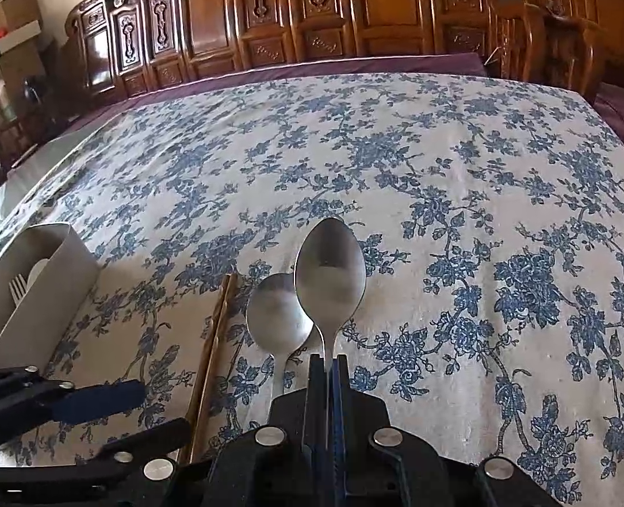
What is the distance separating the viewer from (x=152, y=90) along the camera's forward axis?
140.0 centimetres

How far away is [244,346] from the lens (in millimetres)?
210

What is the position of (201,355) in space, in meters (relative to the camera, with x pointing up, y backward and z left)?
(-0.064, -0.210, 0.071)

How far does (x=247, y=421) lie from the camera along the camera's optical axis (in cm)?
17.4

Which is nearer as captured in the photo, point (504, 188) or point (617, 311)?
point (617, 311)

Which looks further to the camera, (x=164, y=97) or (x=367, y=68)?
(x=164, y=97)

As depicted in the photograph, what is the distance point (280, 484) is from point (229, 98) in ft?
2.072

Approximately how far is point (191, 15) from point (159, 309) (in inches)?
56.30

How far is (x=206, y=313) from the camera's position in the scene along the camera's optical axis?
0.769 feet

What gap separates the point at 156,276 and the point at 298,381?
15.8 cm

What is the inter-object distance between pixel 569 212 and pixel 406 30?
1027 millimetres

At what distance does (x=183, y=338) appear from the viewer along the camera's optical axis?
0.222 meters

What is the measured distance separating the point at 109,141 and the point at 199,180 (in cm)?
38.8

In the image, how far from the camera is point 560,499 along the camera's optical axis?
106mm

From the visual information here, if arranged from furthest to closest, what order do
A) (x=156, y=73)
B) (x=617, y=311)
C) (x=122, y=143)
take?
1. (x=156, y=73)
2. (x=122, y=143)
3. (x=617, y=311)

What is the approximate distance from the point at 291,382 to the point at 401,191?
18.5 cm

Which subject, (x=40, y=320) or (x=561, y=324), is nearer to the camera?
(x=561, y=324)

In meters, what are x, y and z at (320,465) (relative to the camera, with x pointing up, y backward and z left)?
(-0.048, -0.071, -0.001)

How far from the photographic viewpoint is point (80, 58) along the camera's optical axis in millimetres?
1403

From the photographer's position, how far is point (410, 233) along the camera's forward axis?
254 millimetres

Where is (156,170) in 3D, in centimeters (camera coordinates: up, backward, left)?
(11.2, -42.6, 20.4)

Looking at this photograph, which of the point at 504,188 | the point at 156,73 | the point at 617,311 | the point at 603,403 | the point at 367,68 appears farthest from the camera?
the point at 156,73

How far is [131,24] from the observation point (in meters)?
1.240
